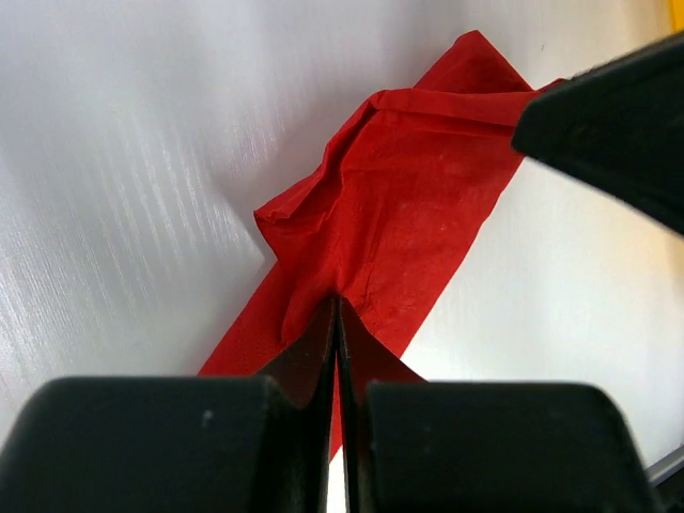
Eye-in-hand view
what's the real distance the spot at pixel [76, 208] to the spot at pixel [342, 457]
About 4.3 inches
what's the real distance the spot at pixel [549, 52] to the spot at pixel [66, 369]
About 8.7 inches
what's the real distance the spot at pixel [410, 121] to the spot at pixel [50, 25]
About 4.1 inches
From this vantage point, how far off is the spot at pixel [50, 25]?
About 4.3 inches
